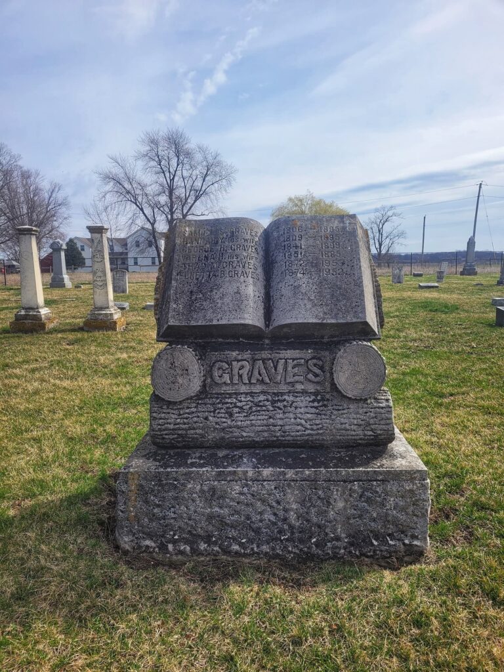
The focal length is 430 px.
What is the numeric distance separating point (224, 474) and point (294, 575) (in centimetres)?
62

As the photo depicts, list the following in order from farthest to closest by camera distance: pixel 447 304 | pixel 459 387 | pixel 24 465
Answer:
1. pixel 447 304
2. pixel 459 387
3. pixel 24 465

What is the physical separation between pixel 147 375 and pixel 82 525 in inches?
138

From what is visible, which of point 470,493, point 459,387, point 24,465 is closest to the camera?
point 470,493

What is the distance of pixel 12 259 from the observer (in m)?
38.9

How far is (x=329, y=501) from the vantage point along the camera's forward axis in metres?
2.30

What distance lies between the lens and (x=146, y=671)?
1683mm

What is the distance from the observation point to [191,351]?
2.44 m

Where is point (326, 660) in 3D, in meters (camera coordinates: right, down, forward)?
(0.30, 1.29, 1.71)

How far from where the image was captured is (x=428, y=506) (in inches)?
90.2

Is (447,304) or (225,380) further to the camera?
(447,304)

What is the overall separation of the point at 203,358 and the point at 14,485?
5.87 feet

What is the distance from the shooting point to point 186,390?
245 centimetres

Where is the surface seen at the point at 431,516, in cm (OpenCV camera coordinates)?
(110, 111, 265)

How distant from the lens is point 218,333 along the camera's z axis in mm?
2486

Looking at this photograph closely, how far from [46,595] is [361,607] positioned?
148 centimetres

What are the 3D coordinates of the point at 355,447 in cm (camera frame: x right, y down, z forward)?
(60, 65, 252)

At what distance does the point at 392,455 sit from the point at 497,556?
70 centimetres

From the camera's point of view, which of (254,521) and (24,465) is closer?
(254,521)

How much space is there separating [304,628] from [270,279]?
1.77m

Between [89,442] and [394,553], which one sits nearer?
[394,553]

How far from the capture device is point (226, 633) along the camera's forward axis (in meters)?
1.84

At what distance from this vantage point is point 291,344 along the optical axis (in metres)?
2.52
